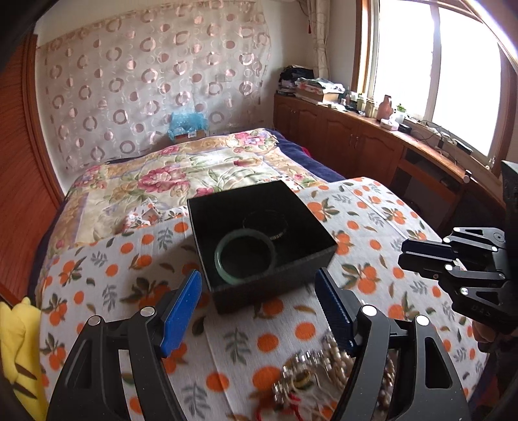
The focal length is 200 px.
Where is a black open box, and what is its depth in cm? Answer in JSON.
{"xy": [268, 281], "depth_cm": 16.5}
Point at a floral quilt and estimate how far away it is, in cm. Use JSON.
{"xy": [194, 161], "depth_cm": 105.0}
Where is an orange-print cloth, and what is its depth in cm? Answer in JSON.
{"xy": [372, 226], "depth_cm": 28.7}
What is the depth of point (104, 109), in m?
1.176
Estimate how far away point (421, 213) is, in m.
1.183
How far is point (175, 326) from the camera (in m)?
0.074
